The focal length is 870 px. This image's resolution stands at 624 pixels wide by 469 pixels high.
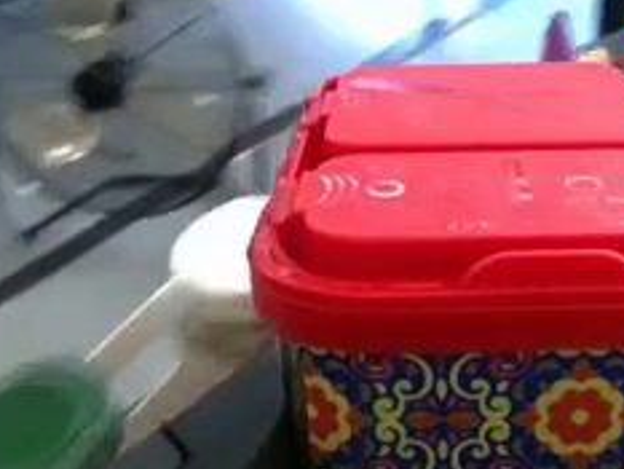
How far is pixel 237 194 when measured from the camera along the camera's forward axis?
70.81 inches

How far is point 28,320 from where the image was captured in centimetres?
169.9

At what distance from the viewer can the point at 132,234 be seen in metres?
1.84

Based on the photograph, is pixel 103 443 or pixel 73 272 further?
pixel 73 272

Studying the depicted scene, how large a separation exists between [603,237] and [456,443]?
0.02 m

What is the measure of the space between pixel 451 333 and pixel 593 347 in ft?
0.04

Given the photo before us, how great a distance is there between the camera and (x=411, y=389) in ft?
0.23

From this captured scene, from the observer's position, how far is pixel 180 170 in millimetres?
1718

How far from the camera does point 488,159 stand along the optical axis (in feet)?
0.26

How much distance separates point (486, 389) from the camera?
2.75 inches

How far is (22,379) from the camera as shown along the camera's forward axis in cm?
24.3

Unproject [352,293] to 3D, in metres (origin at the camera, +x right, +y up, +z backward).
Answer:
(0.003, -0.005, -0.067)

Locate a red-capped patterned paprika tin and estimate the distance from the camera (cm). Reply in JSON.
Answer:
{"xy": [526, 363], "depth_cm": 6.9}

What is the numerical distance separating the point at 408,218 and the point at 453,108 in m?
0.03

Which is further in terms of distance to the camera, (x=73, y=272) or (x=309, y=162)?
(x=73, y=272)

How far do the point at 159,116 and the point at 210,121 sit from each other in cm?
9.8

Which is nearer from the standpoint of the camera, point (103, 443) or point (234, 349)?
point (103, 443)

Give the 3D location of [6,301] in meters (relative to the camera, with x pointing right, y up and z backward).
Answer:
(-0.580, -0.127, -1.752)
